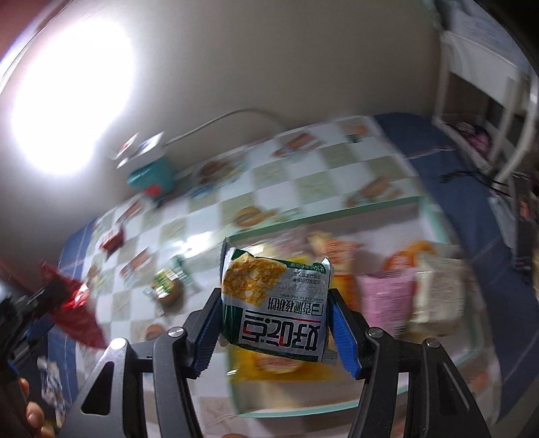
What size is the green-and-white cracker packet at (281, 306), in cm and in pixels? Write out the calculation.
True span ≈ 5.6 cm
Edge pixels: (221, 298), (327, 312)
Span in pixels = √((327 - 221)² + (312 - 298)²) = 107 px
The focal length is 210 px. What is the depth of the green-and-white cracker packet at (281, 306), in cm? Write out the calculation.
Depth = focal length · true span / span in pixels = 210 · 5.6 / 107 = 11.0 cm
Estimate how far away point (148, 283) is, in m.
0.30
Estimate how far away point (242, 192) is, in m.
0.35
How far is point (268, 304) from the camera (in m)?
0.10
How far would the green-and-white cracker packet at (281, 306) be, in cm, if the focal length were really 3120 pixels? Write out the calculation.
Depth = focal length · true span / span in pixels = 3120 · 5.6 / 107 = 163.3 cm
